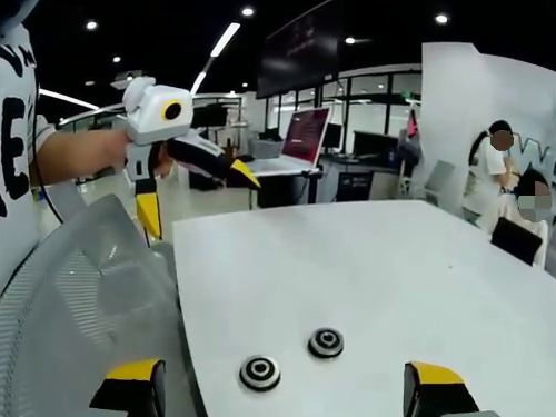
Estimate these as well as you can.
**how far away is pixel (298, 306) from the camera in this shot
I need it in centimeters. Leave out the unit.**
32.9

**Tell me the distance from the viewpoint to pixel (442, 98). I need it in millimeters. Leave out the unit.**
1807

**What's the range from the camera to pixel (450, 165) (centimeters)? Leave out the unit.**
181.4

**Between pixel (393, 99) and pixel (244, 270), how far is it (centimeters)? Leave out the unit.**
378.7

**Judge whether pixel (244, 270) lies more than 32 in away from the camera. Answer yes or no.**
No

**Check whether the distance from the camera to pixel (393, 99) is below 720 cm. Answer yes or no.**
Yes

